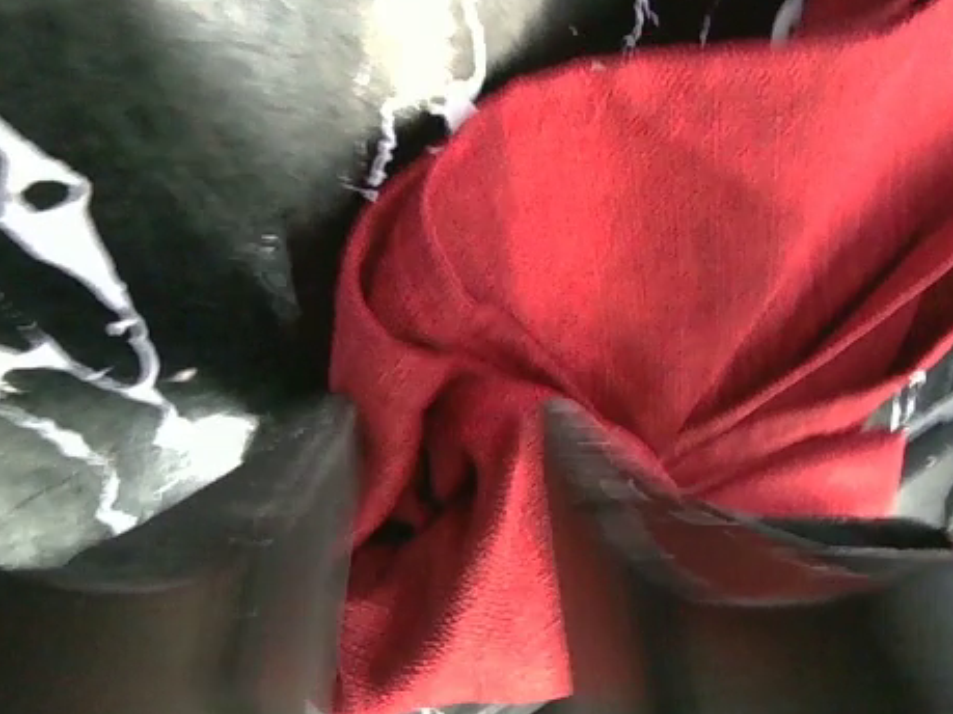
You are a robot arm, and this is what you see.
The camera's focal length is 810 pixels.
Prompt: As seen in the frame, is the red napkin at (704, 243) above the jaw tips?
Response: Yes.

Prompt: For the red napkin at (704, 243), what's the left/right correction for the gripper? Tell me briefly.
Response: 2.2 inches to the right or so.

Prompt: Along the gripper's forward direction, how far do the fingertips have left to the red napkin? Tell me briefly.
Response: Close to 1.7 inches.

